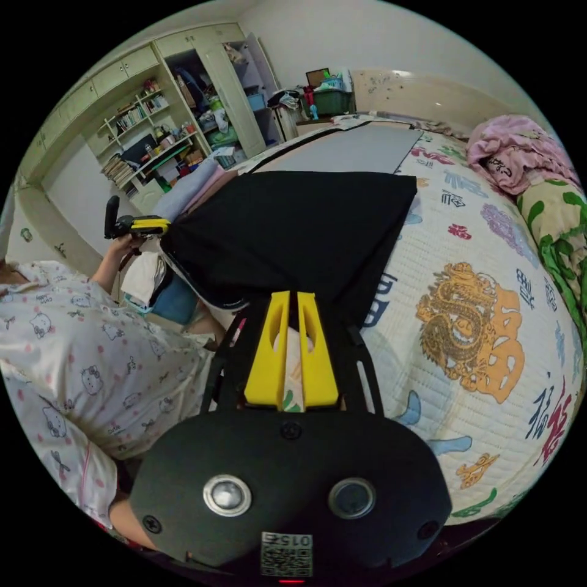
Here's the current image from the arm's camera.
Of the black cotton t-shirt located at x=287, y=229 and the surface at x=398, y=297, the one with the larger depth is the black cotton t-shirt located at x=287, y=229.
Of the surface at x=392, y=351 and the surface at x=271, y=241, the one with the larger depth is the surface at x=271, y=241.
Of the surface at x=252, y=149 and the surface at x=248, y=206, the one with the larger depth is the surface at x=252, y=149.
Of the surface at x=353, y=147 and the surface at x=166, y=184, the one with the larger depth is the surface at x=166, y=184.
